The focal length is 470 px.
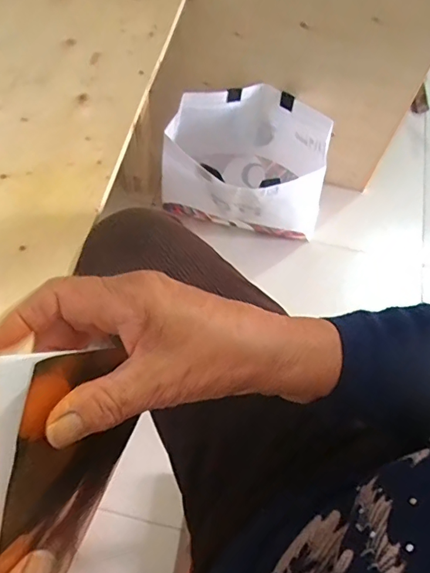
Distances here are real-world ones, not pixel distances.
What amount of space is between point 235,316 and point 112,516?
650 mm

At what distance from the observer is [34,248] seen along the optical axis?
502 mm

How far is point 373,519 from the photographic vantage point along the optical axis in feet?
0.718

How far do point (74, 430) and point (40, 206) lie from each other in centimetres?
38.1

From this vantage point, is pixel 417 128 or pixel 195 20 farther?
pixel 417 128

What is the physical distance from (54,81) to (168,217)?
0.286 metres

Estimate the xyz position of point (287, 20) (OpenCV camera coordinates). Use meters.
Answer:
(0.127, -0.469, 0.827)

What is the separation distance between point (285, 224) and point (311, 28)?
0.351 m

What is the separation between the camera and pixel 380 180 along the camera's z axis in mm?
1142

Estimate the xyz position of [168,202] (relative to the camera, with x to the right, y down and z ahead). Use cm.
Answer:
(-10.0, -18.2, 101.4)

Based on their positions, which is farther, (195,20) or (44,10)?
(195,20)

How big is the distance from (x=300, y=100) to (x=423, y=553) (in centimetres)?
88.9

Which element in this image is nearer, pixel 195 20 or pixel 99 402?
pixel 99 402

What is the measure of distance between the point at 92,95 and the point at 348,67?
0.521 metres

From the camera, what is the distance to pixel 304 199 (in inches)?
35.39

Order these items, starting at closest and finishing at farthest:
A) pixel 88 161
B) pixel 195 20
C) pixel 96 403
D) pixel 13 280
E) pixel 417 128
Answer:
pixel 96 403
pixel 13 280
pixel 88 161
pixel 195 20
pixel 417 128

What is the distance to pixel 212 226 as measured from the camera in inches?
40.18

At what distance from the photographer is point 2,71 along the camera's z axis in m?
0.626

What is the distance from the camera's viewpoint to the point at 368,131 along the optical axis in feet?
3.396

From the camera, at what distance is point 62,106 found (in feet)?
1.966

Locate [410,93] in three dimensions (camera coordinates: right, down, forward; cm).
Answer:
(41.4, -40.9, 99.4)

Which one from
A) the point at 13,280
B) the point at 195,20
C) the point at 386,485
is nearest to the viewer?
the point at 386,485

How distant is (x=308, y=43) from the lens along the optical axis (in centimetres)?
85.6
